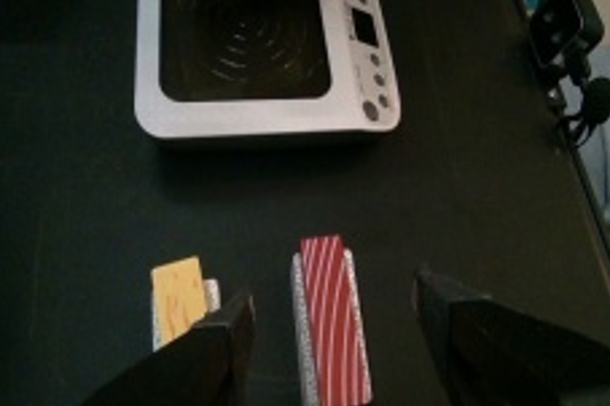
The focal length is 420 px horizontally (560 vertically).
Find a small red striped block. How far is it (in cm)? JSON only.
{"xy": [331, 326], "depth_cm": 22.8}
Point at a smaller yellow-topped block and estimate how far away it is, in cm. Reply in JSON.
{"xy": [192, 299], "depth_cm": 21.2}
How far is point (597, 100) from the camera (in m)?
0.33
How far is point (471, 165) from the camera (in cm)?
31.8
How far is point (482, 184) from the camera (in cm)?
31.4
